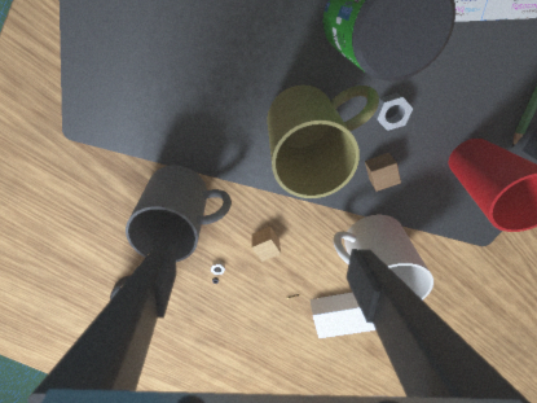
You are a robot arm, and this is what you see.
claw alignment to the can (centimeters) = right: 9.0; up: 8.8
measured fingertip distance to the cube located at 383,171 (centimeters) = 30.8
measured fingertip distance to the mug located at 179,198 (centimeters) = 25.0
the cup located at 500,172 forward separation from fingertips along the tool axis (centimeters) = 20.0
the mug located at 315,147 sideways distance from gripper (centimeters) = right: 7.8
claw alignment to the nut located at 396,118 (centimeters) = right: 16.4; up: 0.3
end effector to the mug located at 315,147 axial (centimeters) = 27.3
